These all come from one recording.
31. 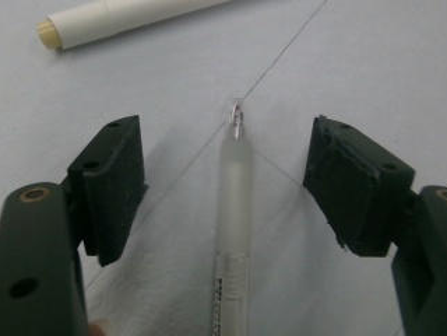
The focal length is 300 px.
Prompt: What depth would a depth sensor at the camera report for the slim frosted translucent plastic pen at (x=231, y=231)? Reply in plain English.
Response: The depth of the slim frosted translucent plastic pen at (x=231, y=231) is 10.9 centimeters.

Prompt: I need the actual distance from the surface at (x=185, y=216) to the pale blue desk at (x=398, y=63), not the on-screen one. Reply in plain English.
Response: The distance of the surface at (x=185, y=216) from the pale blue desk at (x=398, y=63) is about 10.1 centimeters.

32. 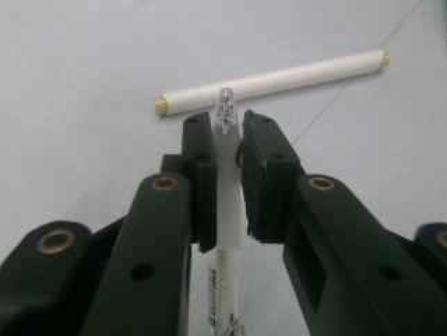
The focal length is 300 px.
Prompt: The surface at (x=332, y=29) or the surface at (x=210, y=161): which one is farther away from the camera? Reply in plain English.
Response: From the camera's viewpoint, the farther of the surface at (x=332, y=29) and the surface at (x=210, y=161) is the surface at (x=332, y=29).

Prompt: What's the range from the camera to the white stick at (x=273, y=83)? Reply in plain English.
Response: The scene depth at the white stick at (x=273, y=83) is 18.6 centimeters.

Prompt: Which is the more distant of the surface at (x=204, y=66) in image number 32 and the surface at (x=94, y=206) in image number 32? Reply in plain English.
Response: As for the surface at (x=204, y=66) in image number 32 and the surface at (x=94, y=206) in image number 32, the farther away is the surface at (x=204, y=66) in image number 32.

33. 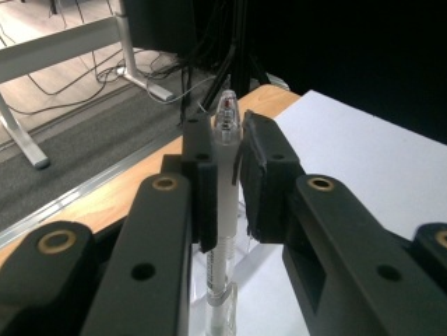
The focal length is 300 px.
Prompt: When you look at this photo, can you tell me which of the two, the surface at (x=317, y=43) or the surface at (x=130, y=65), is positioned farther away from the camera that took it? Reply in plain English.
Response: Of the surface at (x=317, y=43) and the surface at (x=130, y=65), the one with the larger depth is the surface at (x=130, y=65).

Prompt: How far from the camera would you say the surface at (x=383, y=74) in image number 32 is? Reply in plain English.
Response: The distance between the lens and the surface at (x=383, y=74) in image number 32 is 19.8 centimeters.

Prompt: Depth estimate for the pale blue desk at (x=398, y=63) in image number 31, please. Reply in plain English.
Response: From the look of it, the pale blue desk at (x=398, y=63) in image number 31 is 12.1 centimeters from the camera.

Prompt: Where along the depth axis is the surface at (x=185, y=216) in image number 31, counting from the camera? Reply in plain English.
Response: From the look of it, the surface at (x=185, y=216) in image number 31 is 11.2 centimeters from the camera.

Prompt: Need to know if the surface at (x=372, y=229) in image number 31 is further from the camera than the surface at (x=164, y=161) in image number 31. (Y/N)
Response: N

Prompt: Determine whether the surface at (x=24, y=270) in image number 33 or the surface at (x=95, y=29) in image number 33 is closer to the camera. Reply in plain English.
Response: Measured from the camera, the closer of the surface at (x=24, y=270) in image number 33 and the surface at (x=95, y=29) in image number 33 is the surface at (x=24, y=270) in image number 33.

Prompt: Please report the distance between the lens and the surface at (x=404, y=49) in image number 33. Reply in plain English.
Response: The distance between the lens and the surface at (x=404, y=49) in image number 33 is 96.4 centimeters.

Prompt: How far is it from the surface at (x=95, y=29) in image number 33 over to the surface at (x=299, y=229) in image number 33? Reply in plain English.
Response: The estimated distance from the surface at (x=299, y=229) in image number 33 to the surface at (x=95, y=29) in image number 33 is 180.2 centimeters.

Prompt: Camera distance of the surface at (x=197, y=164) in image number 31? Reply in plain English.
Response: From the look of it, the surface at (x=197, y=164) in image number 31 is 11.4 centimeters from the camera.

